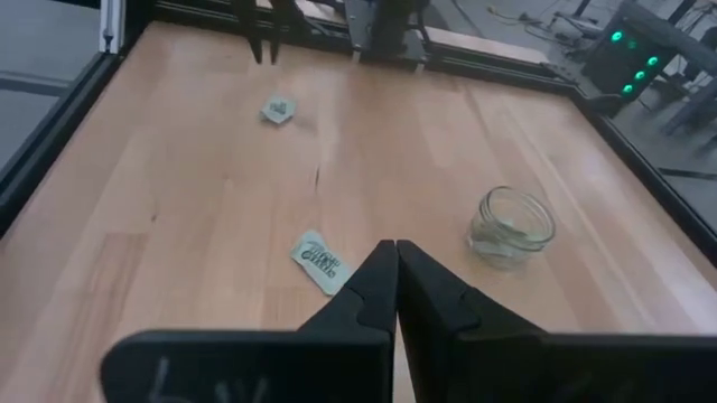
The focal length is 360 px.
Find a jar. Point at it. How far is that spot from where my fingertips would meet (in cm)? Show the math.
Where the fingertips would meet: at (392, 262), depth ≈ 10.9 cm
Jar: at (511, 231), depth ≈ 32.9 cm
Forward = object depth - fingertip depth = 32.9 - 10.9 = 22.0 cm
Right of the fingertips ≈ 12.9 cm
Down from the fingertips ≈ 0.9 cm
Straight-line distance = √(forward² + right² + down²) = √(22.0² + 12.9² + 0.9²) = 25.5 cm
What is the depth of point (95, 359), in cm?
22.2
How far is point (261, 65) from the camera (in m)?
0.497
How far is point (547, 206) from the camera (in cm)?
44.0
